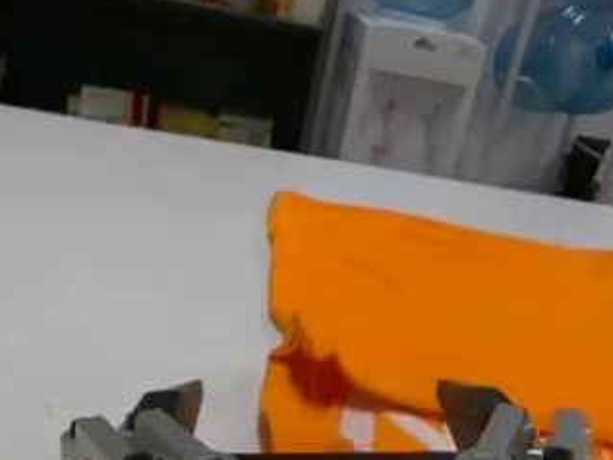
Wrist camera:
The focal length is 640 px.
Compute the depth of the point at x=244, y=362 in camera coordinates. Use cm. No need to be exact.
30 cm
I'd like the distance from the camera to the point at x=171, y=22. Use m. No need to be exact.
1.69 m
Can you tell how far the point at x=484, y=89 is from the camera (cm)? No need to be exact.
185 cm
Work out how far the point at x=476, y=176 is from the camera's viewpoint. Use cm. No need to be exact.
196 cm
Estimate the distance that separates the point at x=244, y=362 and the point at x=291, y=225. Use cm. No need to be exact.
16 cm
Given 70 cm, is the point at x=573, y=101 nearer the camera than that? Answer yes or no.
No
